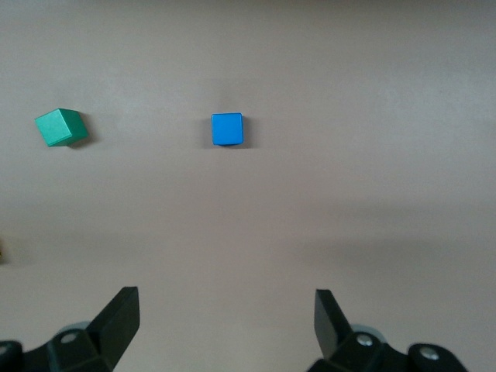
What's the actual width across the green cube at x=62, y=127?
A: 69 mm B: 138 mm
Answer:
A: 69 mm
Compute the depth of the blue cube at x=228, y=128 in camera coordinates.
A: 471 mm B: 754 mm C: 294 mm
Answer:
A: 471 mm
